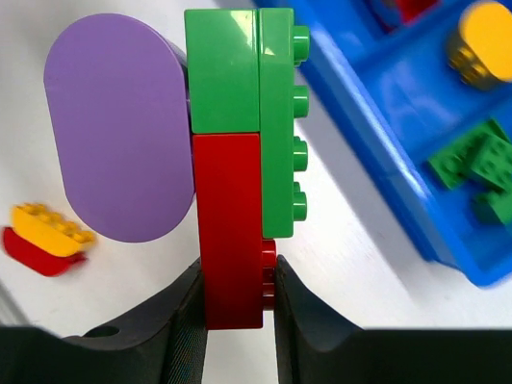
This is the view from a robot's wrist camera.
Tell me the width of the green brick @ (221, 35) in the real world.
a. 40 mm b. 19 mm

b.

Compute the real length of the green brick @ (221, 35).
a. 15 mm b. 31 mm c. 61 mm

b.

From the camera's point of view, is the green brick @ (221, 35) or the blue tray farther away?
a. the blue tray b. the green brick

a.

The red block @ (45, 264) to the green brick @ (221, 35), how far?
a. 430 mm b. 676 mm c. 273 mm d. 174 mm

c.

